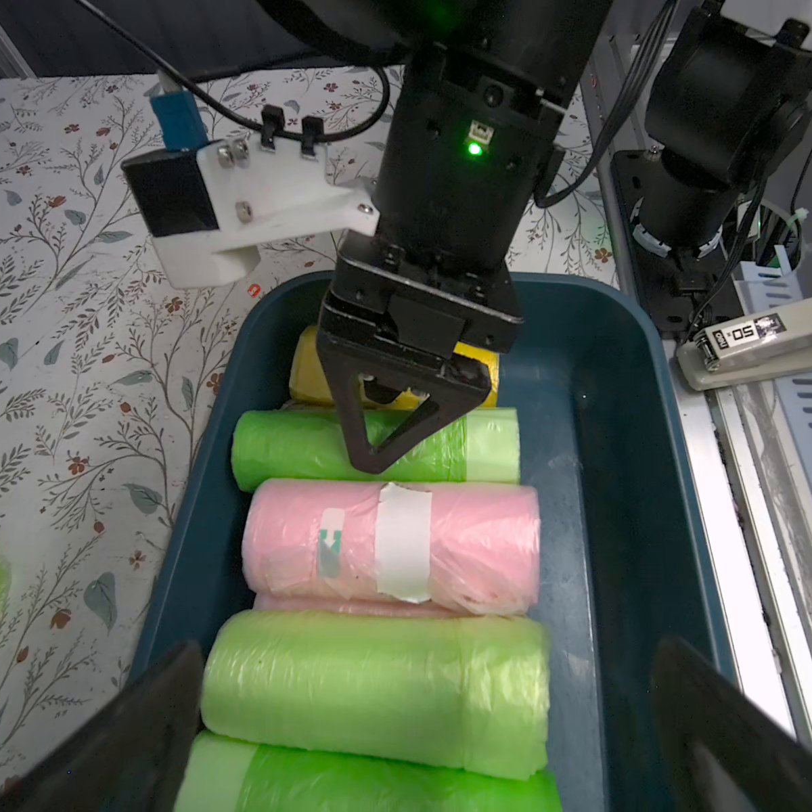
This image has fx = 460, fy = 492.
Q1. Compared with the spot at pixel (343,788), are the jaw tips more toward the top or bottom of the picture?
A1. top

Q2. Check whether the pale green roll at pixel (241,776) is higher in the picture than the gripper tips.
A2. no

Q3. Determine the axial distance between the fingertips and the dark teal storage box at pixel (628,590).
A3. 11.7 centimetres

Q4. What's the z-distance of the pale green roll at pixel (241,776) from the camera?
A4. 17.2 centimetres

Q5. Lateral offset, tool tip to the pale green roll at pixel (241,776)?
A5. left by 6.9 centimetres

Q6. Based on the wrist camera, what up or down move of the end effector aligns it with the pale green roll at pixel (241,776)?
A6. down by 10.7 centimetres

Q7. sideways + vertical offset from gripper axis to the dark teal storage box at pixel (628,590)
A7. right by 11.3 centimetres, then down by 11.0 centimetres

